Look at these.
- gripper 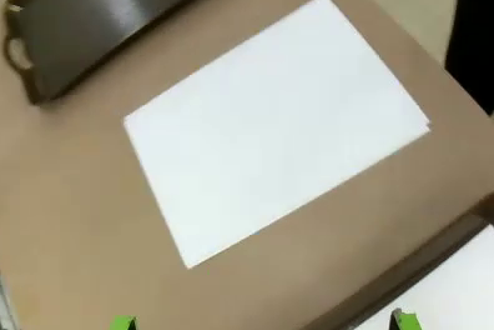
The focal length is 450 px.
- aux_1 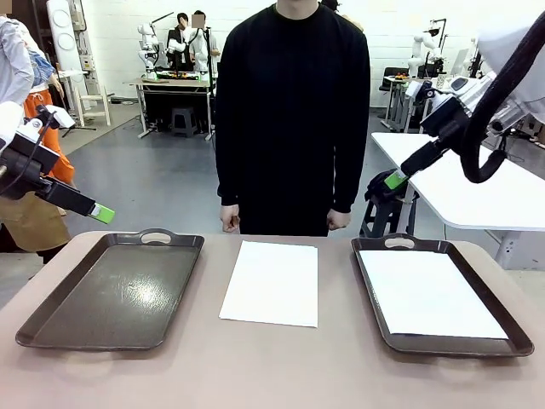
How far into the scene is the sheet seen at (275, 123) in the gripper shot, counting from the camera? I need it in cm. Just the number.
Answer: 49.5
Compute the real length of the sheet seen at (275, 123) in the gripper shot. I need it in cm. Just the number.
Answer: 30.1
